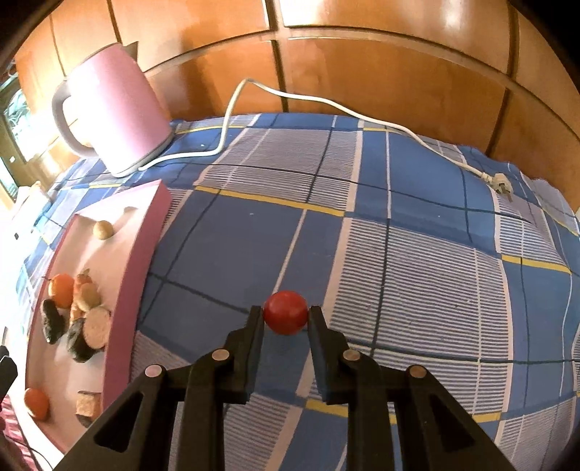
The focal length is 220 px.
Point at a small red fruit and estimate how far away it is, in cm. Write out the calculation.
Location: (285, 308)
Edge pixels: (285, 290), (285, 334)
Size in the image = 334 - 290 = 44 px
Real size ≈ 2.5 cm
Depth = focal length · real size / size in the image = 220 · 2.5 / 44 = 12.5 cm
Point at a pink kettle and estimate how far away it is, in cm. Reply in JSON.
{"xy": [121, 113], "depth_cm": 22.0}
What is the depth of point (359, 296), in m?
0.15
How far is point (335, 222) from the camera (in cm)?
18.8
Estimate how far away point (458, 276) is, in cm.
14.5
